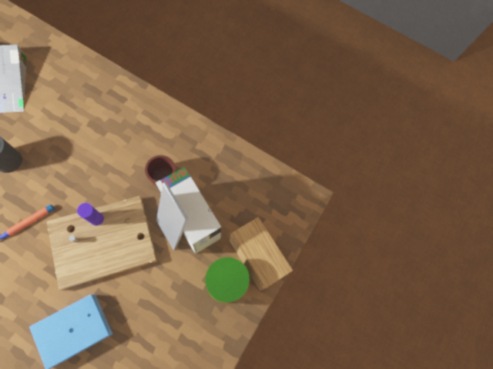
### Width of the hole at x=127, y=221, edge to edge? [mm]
9 mm.

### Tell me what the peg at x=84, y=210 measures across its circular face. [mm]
20 mm.

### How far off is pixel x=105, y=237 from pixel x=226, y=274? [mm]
194 mm.

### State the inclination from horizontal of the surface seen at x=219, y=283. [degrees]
0 deg.

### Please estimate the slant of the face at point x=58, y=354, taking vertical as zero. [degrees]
90 deg.

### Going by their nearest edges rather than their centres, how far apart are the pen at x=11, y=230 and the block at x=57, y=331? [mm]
134 mm.

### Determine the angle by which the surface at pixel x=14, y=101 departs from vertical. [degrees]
72 deg.

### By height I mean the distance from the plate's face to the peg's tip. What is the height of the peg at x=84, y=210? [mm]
56 mm.

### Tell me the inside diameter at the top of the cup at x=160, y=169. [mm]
38 mm.

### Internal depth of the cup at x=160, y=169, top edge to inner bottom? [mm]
34 mm.

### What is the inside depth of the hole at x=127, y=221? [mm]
4 mm.

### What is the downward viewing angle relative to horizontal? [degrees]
72 deg.

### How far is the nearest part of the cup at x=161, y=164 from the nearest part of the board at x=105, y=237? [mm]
26 mm.

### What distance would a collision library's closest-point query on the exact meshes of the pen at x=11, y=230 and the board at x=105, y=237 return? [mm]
13 mm.

